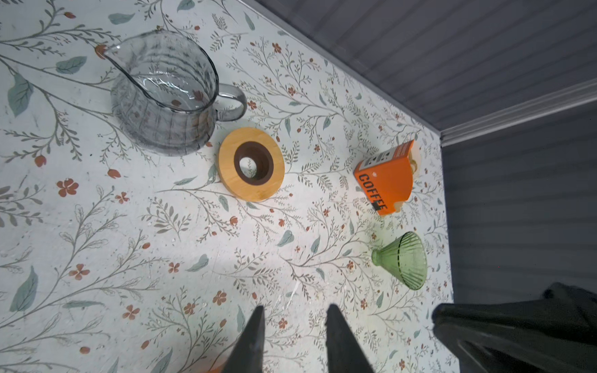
* **the orange coffee box at pixel <385, 176> observed depth:** 43.5 centimetres
* **Euclidean the orange coffee box at pixel <385, 176>–the spot at <470, 145>:** 51.8 centimetres
* **the spot at <471, 245> z-depth:** 69.4 centimetres
* **measured depth of the spot at <470, 145>:** 75.1 centimetres
